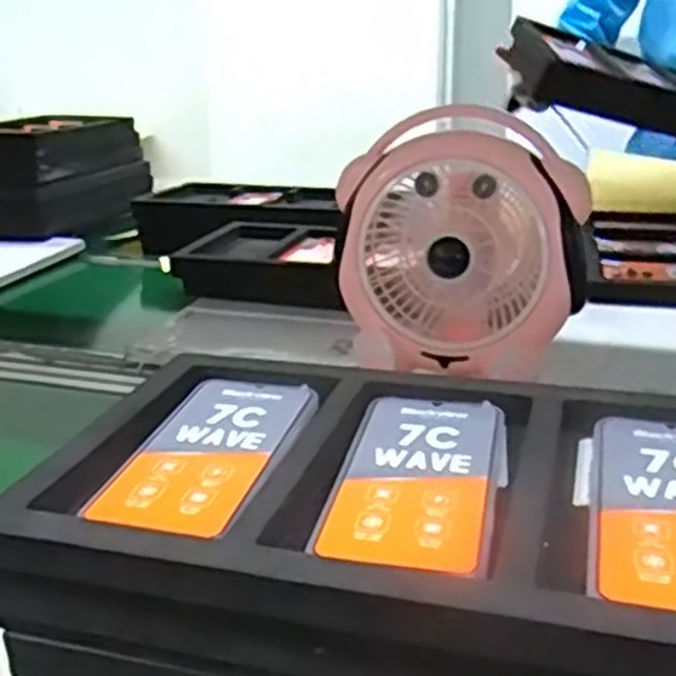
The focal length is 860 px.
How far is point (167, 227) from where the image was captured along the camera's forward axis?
4.924 feet

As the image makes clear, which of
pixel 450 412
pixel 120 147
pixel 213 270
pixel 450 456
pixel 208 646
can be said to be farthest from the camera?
pixel 120 147

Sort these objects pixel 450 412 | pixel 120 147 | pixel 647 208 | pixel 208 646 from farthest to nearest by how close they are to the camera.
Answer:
pixel 120 147 > pixel 647 208 > pixel 450 412 > pixel 208 646

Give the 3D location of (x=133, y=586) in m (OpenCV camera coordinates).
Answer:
(-0.089, 0.109, 0.370)

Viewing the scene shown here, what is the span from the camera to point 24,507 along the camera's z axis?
39.7 centimetres

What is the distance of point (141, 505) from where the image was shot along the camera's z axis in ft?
1.356

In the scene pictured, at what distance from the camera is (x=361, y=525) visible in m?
0.390

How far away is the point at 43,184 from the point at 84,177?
147mm

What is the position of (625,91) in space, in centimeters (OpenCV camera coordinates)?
(42.0, -36.0, 126.4)

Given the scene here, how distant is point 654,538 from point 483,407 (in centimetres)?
14.2

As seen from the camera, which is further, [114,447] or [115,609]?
[114,447]

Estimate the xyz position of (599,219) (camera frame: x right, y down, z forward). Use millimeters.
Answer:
(427, -193, 1413)

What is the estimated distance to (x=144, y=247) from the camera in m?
1.516

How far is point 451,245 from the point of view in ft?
2.730

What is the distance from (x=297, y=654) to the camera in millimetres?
354

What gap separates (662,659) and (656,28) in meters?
1.468

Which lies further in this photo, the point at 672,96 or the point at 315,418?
the point at 672,96

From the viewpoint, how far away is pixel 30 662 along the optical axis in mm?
410

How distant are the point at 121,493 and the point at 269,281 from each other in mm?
801

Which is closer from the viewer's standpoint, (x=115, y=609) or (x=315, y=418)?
(x=115, y=609)

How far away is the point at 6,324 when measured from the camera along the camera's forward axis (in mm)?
1402

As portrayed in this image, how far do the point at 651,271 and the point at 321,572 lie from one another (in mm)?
951

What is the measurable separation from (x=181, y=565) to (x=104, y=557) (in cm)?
4.2
